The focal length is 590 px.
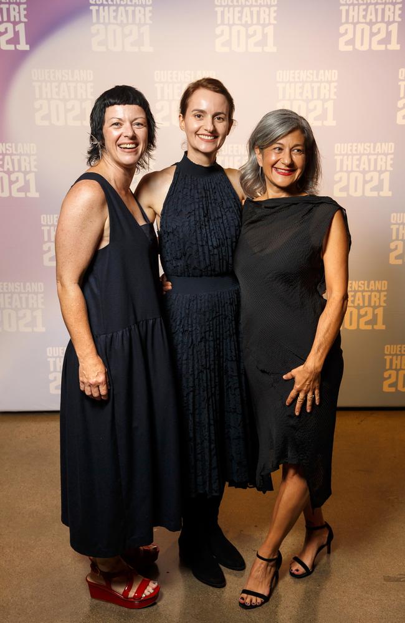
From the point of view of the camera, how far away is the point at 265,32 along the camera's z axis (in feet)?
11.1

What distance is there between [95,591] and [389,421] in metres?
2.25

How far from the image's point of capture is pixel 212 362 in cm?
201

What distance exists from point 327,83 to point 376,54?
1.05 ft

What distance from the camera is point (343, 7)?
3.38 meters

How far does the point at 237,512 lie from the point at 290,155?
1585 mm

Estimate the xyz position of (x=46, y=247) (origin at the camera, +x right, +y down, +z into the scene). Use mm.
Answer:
(-957, -392, 3643)

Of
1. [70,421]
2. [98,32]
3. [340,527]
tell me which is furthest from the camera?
[98,32]

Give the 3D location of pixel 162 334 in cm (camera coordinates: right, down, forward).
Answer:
(-13, 8, 191)

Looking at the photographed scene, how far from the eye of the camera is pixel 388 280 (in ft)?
12.2

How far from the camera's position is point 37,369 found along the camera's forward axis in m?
3.82

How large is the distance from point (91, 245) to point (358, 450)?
7.07ft

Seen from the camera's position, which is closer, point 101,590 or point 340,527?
point 101,590

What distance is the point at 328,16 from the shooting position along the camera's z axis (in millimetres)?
3391

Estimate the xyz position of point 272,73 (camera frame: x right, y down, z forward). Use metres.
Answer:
(0.41, -1.38, 3.45)

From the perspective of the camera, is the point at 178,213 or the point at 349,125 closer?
the point at 178,213

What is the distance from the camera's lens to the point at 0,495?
2803 mm

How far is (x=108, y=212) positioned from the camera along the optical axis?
178 cm

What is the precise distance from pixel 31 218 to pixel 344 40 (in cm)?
211

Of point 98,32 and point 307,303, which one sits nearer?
point 307,303

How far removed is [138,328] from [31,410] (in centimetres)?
232

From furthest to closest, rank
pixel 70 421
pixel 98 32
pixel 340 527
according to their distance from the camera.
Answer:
pixel 98 32 > pixel 340 527 > pixel 70 421

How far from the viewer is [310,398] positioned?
1.90 m
